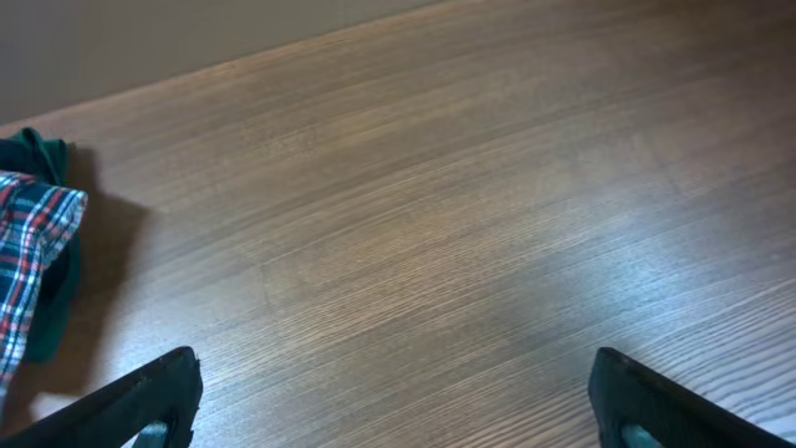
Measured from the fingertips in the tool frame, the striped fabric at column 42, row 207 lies 316 mm to the left, 70 mm down and 253 mm forward.
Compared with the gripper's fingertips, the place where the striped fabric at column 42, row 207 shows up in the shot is higher.
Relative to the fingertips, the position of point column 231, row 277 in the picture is higher.
